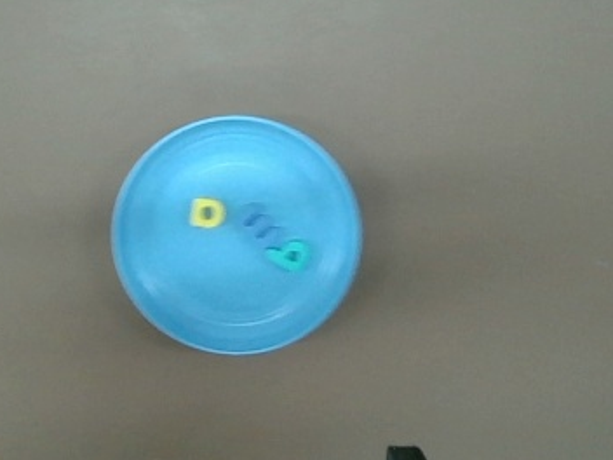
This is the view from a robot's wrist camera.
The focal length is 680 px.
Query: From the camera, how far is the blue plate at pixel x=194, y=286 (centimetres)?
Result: 56.3
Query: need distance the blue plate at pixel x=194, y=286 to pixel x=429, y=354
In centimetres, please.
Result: 21.3
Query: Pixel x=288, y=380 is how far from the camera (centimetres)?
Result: 59.8
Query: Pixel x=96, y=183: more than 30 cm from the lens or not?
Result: yes
